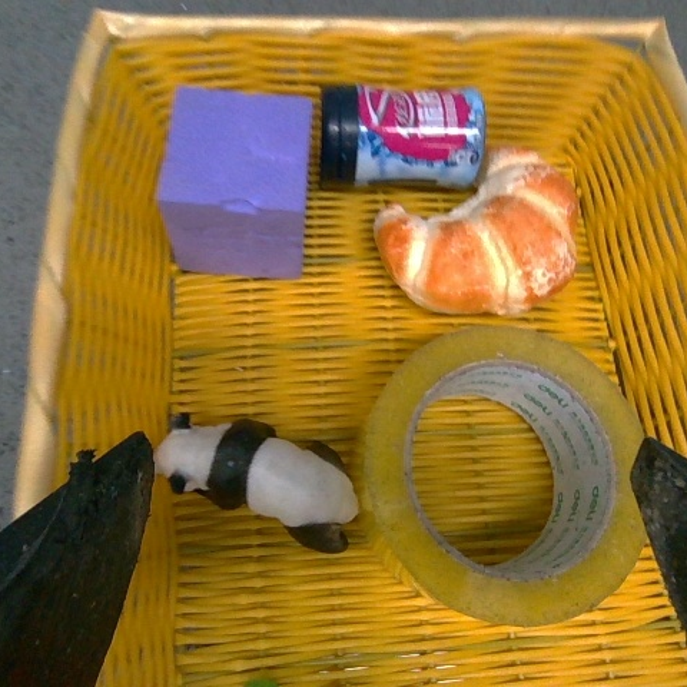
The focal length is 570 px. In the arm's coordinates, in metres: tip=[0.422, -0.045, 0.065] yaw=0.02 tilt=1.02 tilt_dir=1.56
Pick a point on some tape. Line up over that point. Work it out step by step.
Tape: at (587, 547)
Spot straight below the gripper: (330, 573)
Gap right in the picture ≈ 0.088 m
Gap up in the picture ≈ 0.005 m
Picture right, in the arm's axes = (cos(yaw), sin(yaw)) = (cos(0.02), sin(0.02)) = (1.000, 0.020)
Picture up, in the arm's axes = (-sin(yaw), cos(yaw)) = (-0.020, 1.000)
Move = gap right × picture right + gap up × picture up = 0.088 × (1.000, 0.020) + 0.005 × (-0.020, 1.000) = (0.088, 0.007) m
New position = tip + move = (0.422, -0.045) + (0.088, 0.007) = (0.510, -0.038) m
Length of the move = √(0.088² + 0.007²) = 0.088 m
Already lined up (within 0.02 m)? 0.088 ≥ 0.02, so no
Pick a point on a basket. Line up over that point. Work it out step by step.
Basket: at (667, 304)
Spot straight below the gripper: (330, 573)
Gap right in the picture ≈ 0.152 m
Gap up in the picture ≈ 0.116 m
Picture right, in the arm's axes = (cos(yaw), sin(yaw)) = (cos(0.02), sin(0.02)) = (1.000, 0.020)
Picture up, in the arm's axes = (-sin(yaw), cos(yaw)) = (-0.020, 1.000)
Move = gap right × picture right + gap up × picture up = 0.152 × (1.000, 0.020) + 0.116 × (-0.020, 1.000) = (0.150, 0.119) m
New position = tip + move = (0.422, -0.045) + (0.150, 0.119) = (0.572, 0.074) m
Length of the move = √(0.150² + 0.119²) = 0.191 m
Already lined up (within 0.02 m)? 0.191 ≥ 0.02, so no
